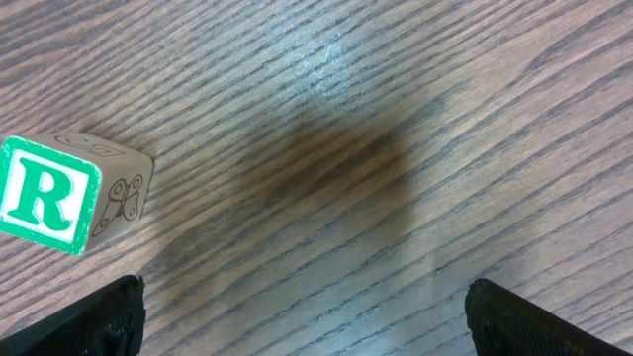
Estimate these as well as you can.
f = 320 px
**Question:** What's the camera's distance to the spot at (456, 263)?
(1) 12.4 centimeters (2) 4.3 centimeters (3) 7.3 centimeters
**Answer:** (1)

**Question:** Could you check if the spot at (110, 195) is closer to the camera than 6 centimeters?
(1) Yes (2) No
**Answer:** (2)

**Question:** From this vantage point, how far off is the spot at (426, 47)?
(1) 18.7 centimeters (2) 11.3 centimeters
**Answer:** (2)

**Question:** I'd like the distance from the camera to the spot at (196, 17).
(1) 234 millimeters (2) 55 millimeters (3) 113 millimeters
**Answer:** (3)

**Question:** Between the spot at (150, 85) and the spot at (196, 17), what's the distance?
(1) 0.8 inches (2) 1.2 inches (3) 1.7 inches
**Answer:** (2)

